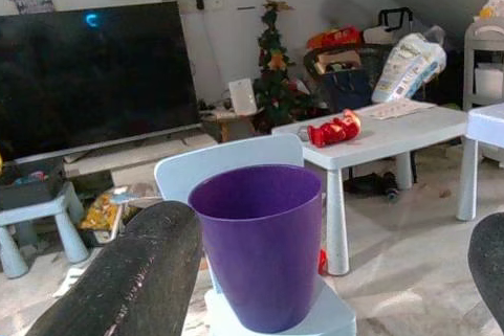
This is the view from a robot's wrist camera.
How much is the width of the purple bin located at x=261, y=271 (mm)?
225 mm

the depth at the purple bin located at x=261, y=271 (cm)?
81.4 cm

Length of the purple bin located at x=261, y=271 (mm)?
356 mm

